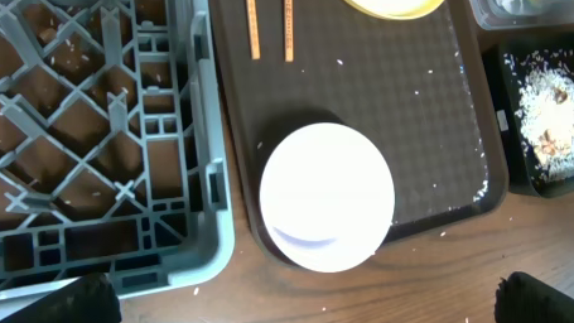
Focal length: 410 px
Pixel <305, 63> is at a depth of 39.0 centimetres.
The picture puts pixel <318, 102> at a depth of 39.0 centimetres.
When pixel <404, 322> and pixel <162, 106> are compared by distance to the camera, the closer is pixel <162, 106>.
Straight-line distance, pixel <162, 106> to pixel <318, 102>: 14.3 centimetres.
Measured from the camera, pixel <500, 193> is 44.6 centimetres away.
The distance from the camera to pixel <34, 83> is 30.6 centimetres.
